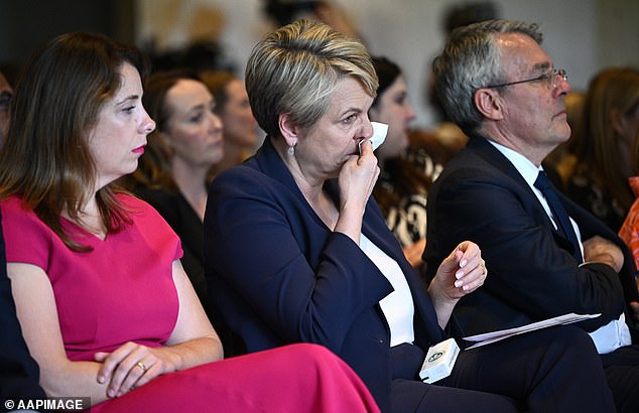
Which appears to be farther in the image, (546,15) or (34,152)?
(546,15)

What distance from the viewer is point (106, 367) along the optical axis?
179 inches

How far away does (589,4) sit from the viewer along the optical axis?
18422 mm

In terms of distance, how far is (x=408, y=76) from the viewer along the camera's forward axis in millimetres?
18375

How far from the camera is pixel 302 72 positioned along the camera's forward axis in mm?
5488

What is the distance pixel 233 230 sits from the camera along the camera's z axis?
17.0ft

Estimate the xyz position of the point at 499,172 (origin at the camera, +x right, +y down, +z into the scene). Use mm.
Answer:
(588, -110, 6410)

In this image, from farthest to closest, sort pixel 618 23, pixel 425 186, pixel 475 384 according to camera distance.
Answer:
pixel 618 23 > pixel 425 186 > pixel 475 384

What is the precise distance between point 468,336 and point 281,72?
114 cm

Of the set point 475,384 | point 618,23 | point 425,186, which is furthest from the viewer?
point 618,23

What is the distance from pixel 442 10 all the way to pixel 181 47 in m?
2.79

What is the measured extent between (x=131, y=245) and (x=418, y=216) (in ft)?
13.0

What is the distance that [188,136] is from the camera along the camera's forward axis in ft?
30.2

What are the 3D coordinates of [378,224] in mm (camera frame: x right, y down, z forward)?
(181, 54, 6031)

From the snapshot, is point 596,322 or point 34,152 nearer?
point 34,152

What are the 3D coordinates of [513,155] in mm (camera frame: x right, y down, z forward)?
(671, -176, 6785)

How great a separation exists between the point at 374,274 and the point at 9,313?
118cm

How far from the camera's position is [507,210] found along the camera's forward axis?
618 centimetres

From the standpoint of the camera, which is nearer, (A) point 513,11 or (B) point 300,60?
(B) point 300,60

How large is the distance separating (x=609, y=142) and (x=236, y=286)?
4241mm

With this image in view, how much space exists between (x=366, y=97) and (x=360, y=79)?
0.21 ft

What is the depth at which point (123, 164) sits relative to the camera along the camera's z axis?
5082 mm

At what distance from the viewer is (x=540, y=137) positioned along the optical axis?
6773mm
